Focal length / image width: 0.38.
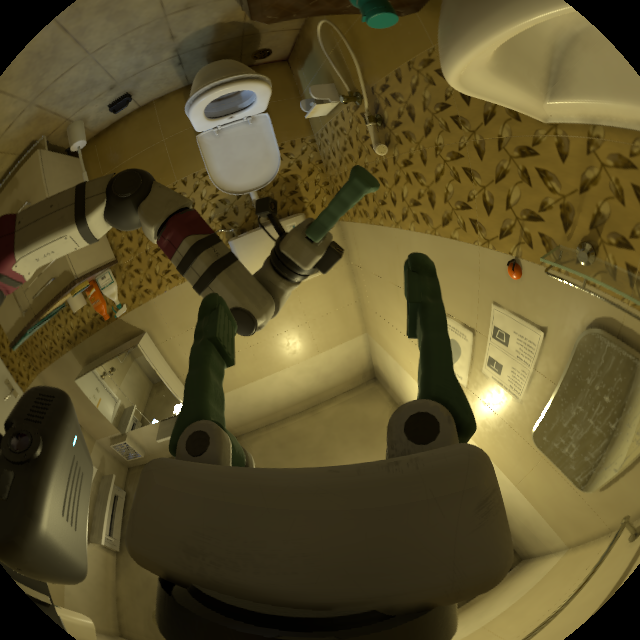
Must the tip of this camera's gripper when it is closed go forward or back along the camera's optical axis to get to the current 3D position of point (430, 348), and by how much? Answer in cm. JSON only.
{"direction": "back", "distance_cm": 6.1}

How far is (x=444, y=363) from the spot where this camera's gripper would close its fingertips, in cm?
8.4

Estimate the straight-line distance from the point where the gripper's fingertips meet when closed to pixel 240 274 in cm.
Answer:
18.3

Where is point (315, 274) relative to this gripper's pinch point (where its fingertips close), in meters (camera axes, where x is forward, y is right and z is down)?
(1.180, -0.021, -0.234)

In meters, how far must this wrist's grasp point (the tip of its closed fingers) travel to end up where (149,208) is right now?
0.247

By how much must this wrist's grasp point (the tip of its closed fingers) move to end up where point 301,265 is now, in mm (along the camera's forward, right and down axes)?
(144, -18, -48)

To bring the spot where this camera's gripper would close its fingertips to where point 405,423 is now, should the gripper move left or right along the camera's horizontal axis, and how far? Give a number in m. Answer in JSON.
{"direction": "right", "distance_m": 0.025}

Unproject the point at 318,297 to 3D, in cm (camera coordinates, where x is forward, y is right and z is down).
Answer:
(152.9, -0.9, -14.2)

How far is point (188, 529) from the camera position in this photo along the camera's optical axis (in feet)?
0.101

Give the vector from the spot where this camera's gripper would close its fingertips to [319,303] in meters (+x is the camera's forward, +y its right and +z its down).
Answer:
(1.414, 0.001, -0.090)

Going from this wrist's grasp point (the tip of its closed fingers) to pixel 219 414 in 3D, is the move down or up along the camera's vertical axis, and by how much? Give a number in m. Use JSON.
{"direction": "down", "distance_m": 0.053}

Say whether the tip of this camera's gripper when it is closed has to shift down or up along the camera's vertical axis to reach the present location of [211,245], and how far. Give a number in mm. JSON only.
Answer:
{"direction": "up", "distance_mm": 74}

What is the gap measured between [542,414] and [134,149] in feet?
6.684

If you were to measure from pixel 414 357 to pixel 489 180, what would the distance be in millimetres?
927

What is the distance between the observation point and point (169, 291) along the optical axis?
1.211 meters

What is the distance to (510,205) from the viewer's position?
373 millimetres

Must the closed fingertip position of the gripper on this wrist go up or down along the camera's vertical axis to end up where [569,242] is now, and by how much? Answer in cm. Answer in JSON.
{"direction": "up", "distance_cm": 13.3}

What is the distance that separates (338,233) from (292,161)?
1.676ft

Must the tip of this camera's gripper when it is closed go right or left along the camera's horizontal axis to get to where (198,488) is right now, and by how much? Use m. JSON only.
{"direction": "left", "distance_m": 0.022}

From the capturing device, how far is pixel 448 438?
0.157 feet
